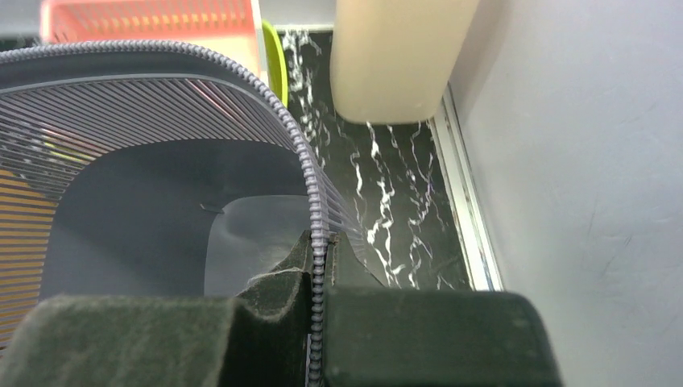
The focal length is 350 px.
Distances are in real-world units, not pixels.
The distance of the spot at (33, 64) from the spot at (213, 285) is about 19 centimeters.
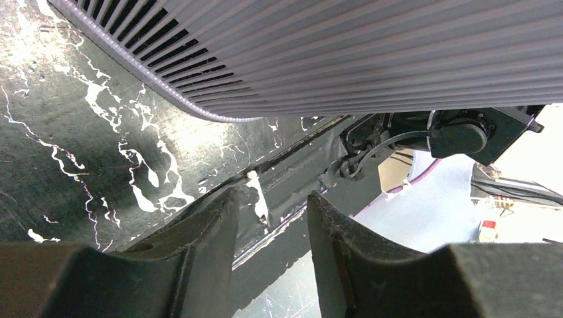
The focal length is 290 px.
The distance of the spot at (159, 16) from the spot at (220, 148) is about 14 centimeters.
